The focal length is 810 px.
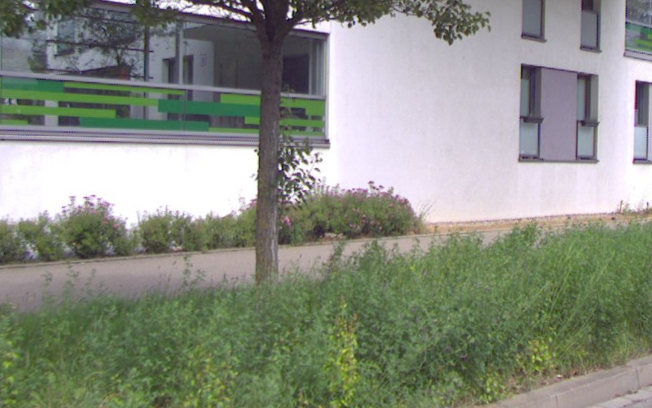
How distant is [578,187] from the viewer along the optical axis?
835 inches

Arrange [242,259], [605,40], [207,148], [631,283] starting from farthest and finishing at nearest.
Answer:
[605,40] > [207,148] > [242,259] > [631,283]

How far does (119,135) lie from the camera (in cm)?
1284

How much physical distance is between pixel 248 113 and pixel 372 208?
8.98 ft

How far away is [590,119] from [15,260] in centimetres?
1548

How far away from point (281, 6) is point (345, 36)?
10.2 metres

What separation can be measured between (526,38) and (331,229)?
8431 millimetres

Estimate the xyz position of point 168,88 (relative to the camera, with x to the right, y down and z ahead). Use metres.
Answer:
(-2.60, -1.84, 13.33)

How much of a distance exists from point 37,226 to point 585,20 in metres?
15.8

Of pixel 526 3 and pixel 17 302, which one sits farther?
pixel 526 3

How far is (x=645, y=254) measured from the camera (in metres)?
7.43

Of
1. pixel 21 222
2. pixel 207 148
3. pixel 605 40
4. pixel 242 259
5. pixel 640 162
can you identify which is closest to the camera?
pixel 21 222

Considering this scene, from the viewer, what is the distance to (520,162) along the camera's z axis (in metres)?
19.5

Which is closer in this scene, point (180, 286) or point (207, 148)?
point (180, 286)

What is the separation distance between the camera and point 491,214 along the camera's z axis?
18847mm

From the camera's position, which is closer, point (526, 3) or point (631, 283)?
point (631, 283)

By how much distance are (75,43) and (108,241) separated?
4494 mm

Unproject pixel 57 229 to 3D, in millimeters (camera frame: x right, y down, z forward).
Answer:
(-3531, 319, 10750)

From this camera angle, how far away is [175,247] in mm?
11928

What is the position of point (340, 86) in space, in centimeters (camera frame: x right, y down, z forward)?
(28, -218, 1558)

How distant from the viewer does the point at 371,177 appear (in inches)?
642

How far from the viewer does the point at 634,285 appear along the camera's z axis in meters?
6.66

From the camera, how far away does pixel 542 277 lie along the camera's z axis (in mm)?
5951
